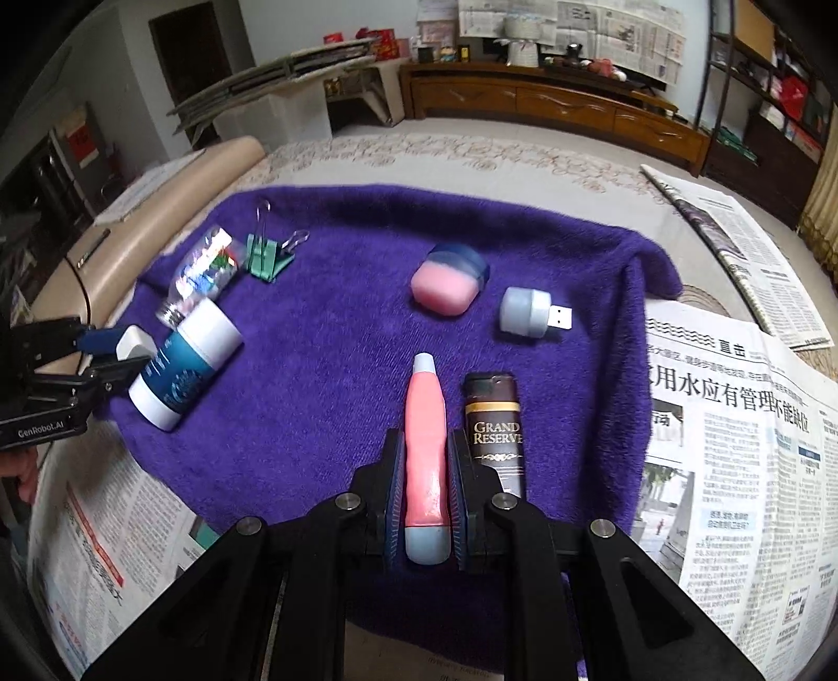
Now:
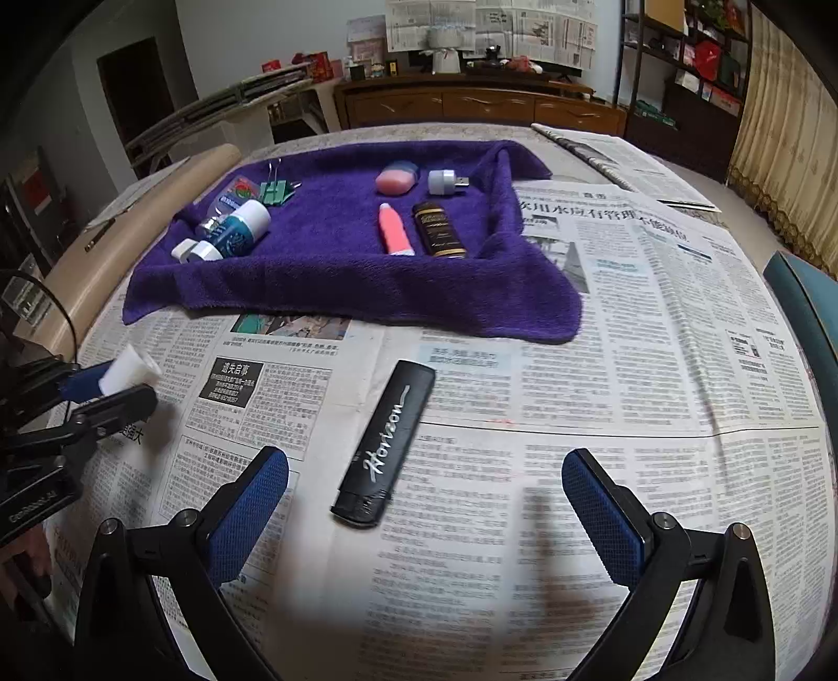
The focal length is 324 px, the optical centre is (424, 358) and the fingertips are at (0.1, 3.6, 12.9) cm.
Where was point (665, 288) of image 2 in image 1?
[763, 557]
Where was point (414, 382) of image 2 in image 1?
out of view
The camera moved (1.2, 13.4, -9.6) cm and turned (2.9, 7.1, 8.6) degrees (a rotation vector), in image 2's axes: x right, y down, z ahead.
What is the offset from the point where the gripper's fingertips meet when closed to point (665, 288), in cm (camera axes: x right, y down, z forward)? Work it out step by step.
In image 1: (763, 557)
Lens distortion: too large to triangulate
Depth by eye ≈ 18.7 cm
Right of the camera ≈ 17.9 cm
Down from the camera ≈ -5.2 cm
From the fingertips = (right, down, depth) − fingertips = (17.9, -5.2, 18.7) − (0.1, 3.6, 12.9) = (17.8, -8.8, 5.8) cm
Between the fingers? no
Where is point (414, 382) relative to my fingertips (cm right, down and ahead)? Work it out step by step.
In image 1: out of view, so can't triangulate
Depth by eye ≈ 15.0 cm
Right of the camera = (x − centre x) × depth ÷ focal length = (414 − 424) × 15.0 ÷ 324 = -0.5 cm
Down from the camera = (y − centre y) × depth ÷ focal length = (382 − 358) × 15.0 ÷ 324 = 1.1 cm
From the fingertips = (right, down, depth) − fingertips = (-0.5, 1.1, 15.0) − (0.1, 3.6, 12.9) = (-0.6, -2.5, 2.1) cm
Between the fingers? no
